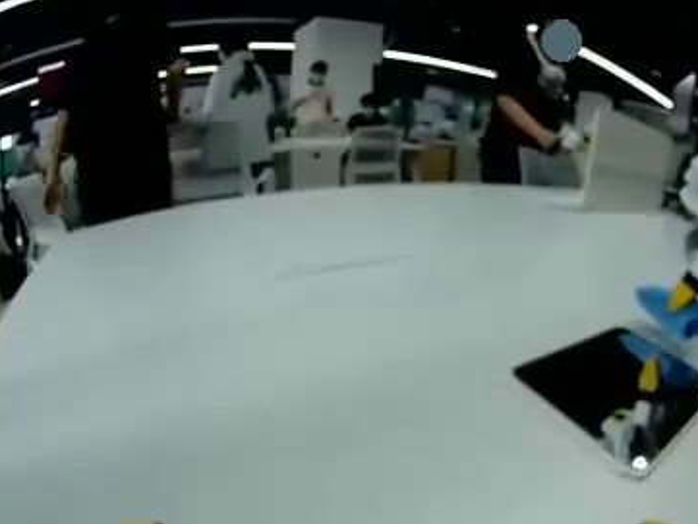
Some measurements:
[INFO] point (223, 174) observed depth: 192.4 centimetres
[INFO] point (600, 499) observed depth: 21.4 centimetres
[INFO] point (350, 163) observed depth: 327.6 centimetres
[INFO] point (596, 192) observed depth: 119.7 centimetres
